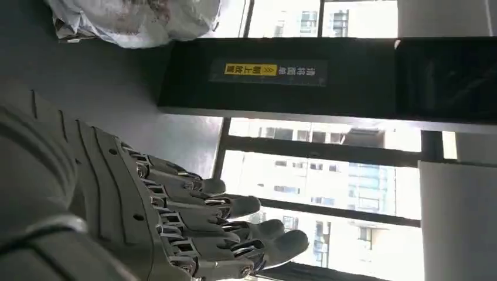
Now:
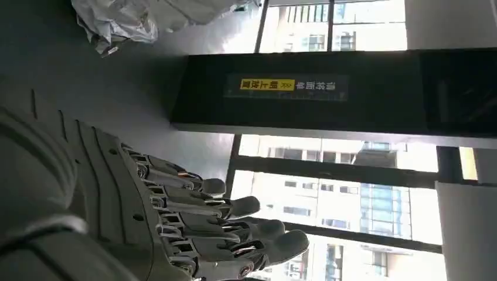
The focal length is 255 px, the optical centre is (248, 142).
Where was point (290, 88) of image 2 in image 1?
[273, 73]
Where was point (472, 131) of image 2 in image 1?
[438, 116]
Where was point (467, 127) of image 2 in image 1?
[434, 113]
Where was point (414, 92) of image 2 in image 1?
[389, 78]
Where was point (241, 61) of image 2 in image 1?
[225, 45]
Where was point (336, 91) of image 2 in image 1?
[315, 77]
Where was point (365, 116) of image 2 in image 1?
[342, 102]
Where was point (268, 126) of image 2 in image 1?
[251, 110]
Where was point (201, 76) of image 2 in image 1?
[187, 60]
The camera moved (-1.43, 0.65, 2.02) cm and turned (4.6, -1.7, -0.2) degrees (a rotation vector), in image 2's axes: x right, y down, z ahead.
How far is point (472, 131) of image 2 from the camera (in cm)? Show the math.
Same point in image 1: (438, 116)
Lens distortion: small
Corrected for the turn = (438, 116) rotated by (-4.6, 1.7, 0.2) degrees = (449, 137)
Parallax in x = 449 − 472 = -23 px
Pixels from centre = 449 − 248 = 201 px
Depth = (focal length × move right − pixels from centre × move ahead) ÷ parallax = (255 × (-1.43) − 201 × 2.02) ÷ (-23) = (-364.65 − 406.02) ÷ (-23) = -770.67 ÷ (-23) = 33.5 cm
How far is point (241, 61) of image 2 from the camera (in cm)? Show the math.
Same point in image 1: (225, 45)
Lens distortion: small
Corrected for the turn = (225, 45) rotated by (-4.6, 1.7, 0.2) degrees = (233, 68)
Parallax in x = 233 − 241 = -8 px, too small to triangulate
Estimated depth ≈ 45.7 cm
